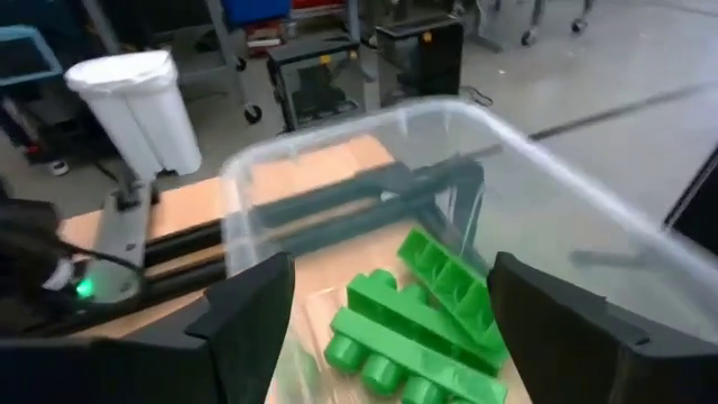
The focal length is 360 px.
What's the camera's distance to the white waste bin near <134, 101>, in cm? Return JSON.
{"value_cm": 170}
Depth estimate for the point at <14, 159>, please. Use cm. Return JSON.
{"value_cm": 227}
What's the distance to the point at <40, 293> from the camera position, in cm? Return JSON.
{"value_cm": 30}
Which is nearest the camera out of the point at <486, 312> and the point at <641, 138>? Return JSON.
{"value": "point at <486, 312>"}
What's the as-the-crow-flies distance from the white waste bin near <134, 101> to the point at <40, 293>, in cm? Return JSON.
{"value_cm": 171}
Is the point at <167, 89> further back in the scene than the point at <635, 137>? Return JSON.
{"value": false}
What distance separates the point at <404, 61> from the camera, in cm? Return JSON.
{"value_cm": 214}
Straight-line distance, the point at <641, 138> to the point at <486, 312>, in cm? Return JSON.
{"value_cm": 237}
